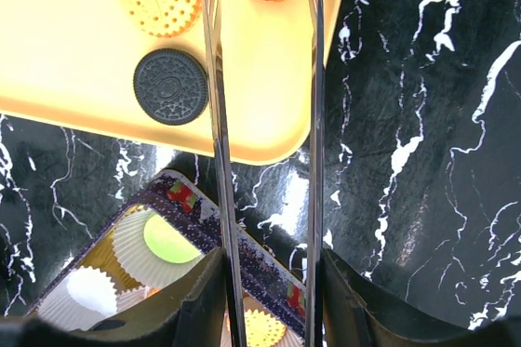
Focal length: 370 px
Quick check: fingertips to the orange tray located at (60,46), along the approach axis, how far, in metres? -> about 0.141 metres
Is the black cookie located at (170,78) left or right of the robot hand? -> left
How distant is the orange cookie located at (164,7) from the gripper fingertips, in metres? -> about 0.153 metres
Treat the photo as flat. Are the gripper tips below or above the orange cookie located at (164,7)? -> below
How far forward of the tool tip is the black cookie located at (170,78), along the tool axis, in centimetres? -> about 11.7 centimetres
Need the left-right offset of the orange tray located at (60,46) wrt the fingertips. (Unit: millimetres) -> 132 millimetres left
